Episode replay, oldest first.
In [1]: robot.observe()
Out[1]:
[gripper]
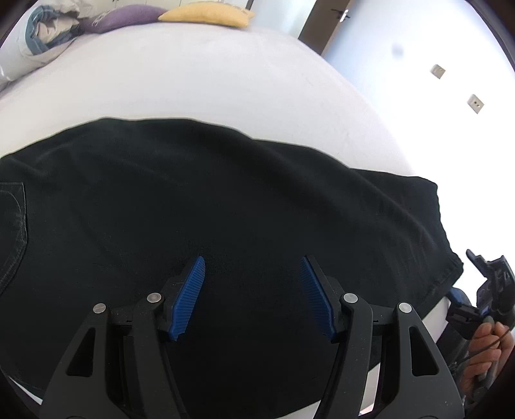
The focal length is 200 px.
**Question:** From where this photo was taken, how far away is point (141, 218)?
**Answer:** about 5.9 inches

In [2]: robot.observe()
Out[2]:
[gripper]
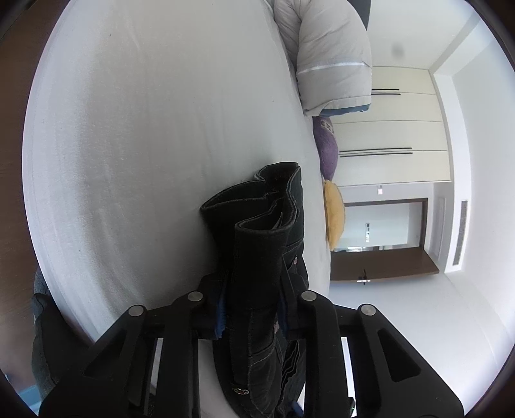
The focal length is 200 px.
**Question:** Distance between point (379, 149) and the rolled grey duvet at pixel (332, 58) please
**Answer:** about 90.9 inches

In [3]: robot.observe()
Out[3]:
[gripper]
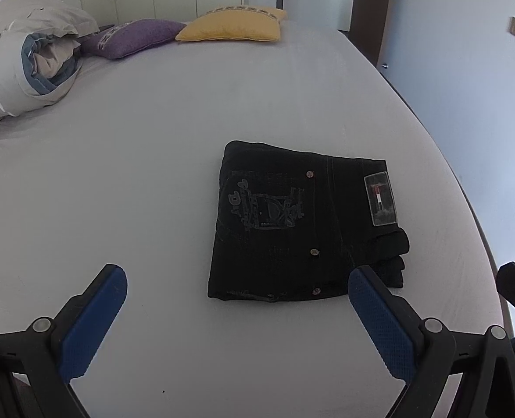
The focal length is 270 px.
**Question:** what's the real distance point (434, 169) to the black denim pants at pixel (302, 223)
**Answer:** about 15.5 inches

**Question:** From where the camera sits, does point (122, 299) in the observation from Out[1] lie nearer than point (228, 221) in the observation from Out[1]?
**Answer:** yes

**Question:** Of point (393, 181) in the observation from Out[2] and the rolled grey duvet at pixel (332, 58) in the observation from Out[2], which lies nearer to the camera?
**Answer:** the rolled grey duvet at pixel (332, 58) in the observation from Out[2]

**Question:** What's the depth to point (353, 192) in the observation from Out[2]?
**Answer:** about 117.9 inches

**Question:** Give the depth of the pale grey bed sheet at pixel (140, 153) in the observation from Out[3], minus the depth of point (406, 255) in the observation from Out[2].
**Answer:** -88.6 inches

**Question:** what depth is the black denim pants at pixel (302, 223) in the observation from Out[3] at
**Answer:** about 16.1 inches

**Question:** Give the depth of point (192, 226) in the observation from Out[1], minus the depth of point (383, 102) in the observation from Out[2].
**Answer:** -75.1 inches

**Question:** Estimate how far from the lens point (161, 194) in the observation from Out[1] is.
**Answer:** about 6.4 inches

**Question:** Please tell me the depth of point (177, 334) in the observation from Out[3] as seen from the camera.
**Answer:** about 13.2 inches

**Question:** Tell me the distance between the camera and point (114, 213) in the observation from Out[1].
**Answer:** about 5.7 inches

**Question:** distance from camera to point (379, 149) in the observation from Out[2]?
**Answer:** about 90.1 inches

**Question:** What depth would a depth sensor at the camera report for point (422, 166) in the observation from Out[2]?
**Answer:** about 81.6 inches

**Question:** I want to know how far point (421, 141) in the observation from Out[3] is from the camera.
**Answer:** about 24.0 inches

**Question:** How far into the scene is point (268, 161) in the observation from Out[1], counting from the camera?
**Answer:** about 7.6 inches

